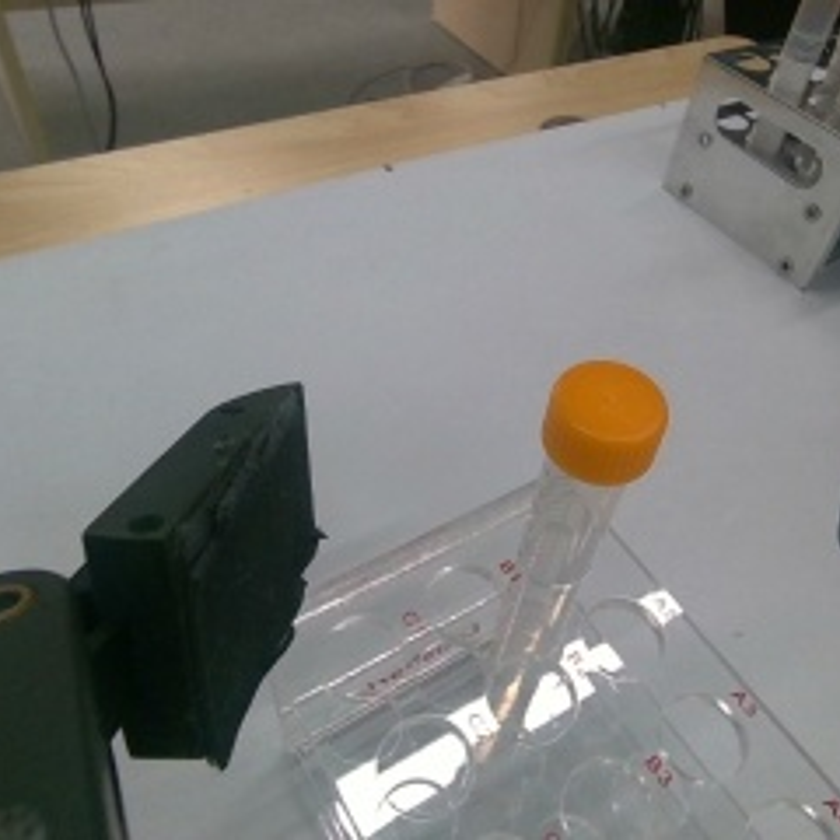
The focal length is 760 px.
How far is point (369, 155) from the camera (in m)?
0.439
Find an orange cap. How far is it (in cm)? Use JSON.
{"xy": [607, 411], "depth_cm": 12.9}
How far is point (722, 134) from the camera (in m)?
0.372
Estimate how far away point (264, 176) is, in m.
0.411
